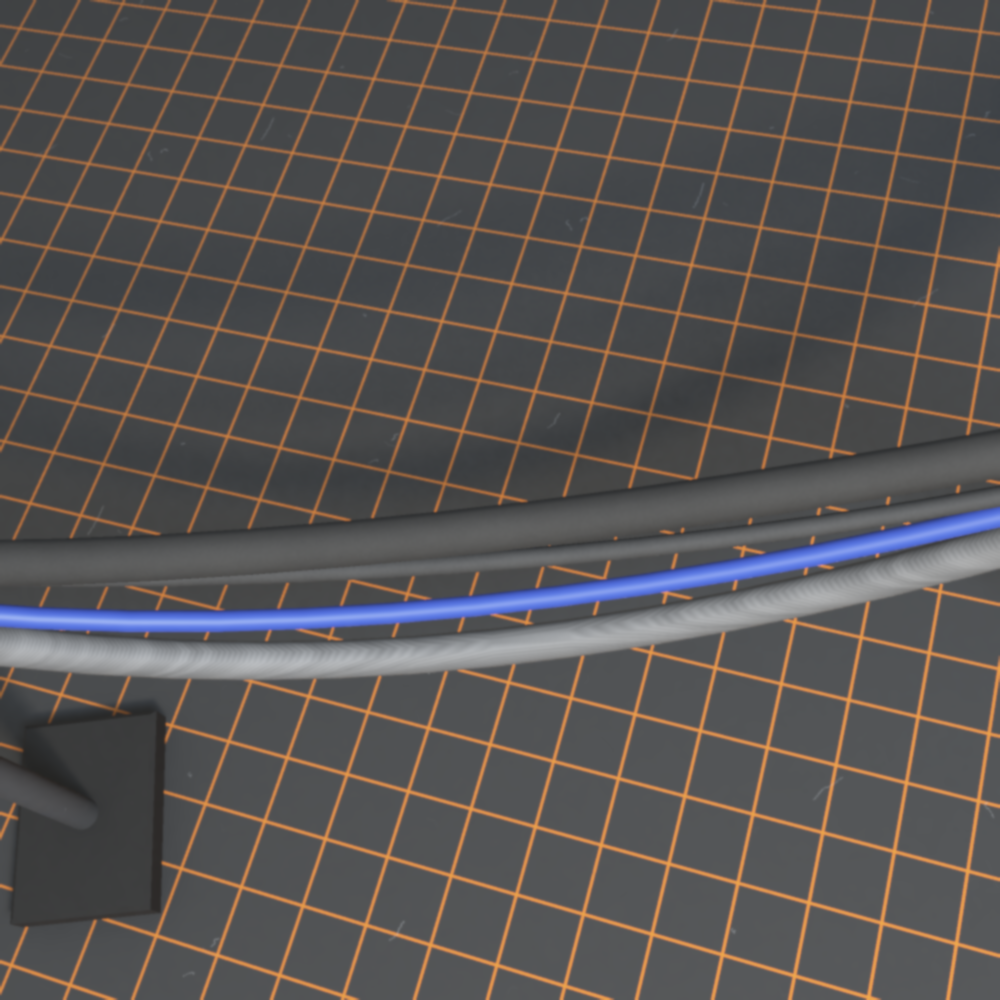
Find the depth of pixel [500, 94]. Report lengths in cm.
66.6
Looking from the camera, how much further away is pixel [355, 325] than pixel [160, 653]? Report lengths in cm.
26.6
Work out how far pixel [156, 849] is from the camera's viewpoint. Report lengths in cm.
52.1
Which is at a greater distance from the camera, pixel [66, 231] or pixel [8, 765]?
pixel [66, 231]
Tell me the distance between pixel [66, 231] and pixel [8, 765]. Report lengths in cm.
31.7
